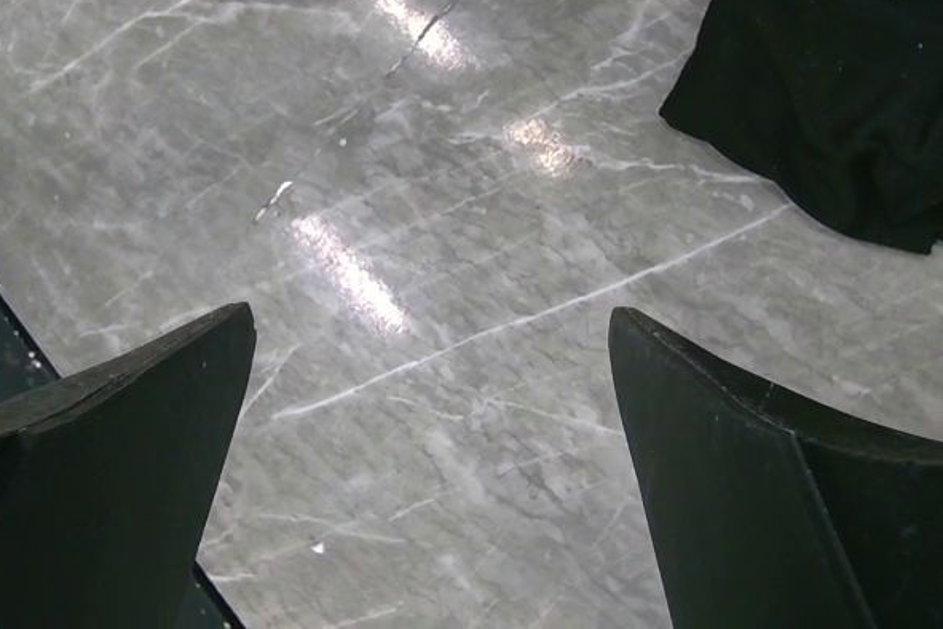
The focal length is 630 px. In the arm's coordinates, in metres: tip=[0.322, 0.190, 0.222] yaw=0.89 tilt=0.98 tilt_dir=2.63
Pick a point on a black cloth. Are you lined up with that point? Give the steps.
Black cloth: pixel (814, 79)
Where the gripper would land if lowered vertically: (536, 305)
Offset right in the picture ≈ 0.136 m
Offset up in the picture ≈ 0.107 m
Picture right, in the arm's axes = (cos(yaw), sin(yaw)) = (cos(0.89), sin(0.89)) = (0.629, 0.777)
Picture up, in the arm's axes = (-sin(yaw), cos(yaw)) = (-0.777, 0.629)
Move = offset right * picture right + offset up * picture up = 0.136 * (0.629, 0.777) + 0.107 * (-0.777, 0.629) = (0.002, 0.173) m
Target = tip + move = (0.322, 0.190) + (0.002, 0.173) = (0.324, 0.363) m
Distance to move = sqrt(0.002^2 + 0.173^2) = 0.173 m
Lined up (within 0.02 m)? 0.173 >= 0.02, so no
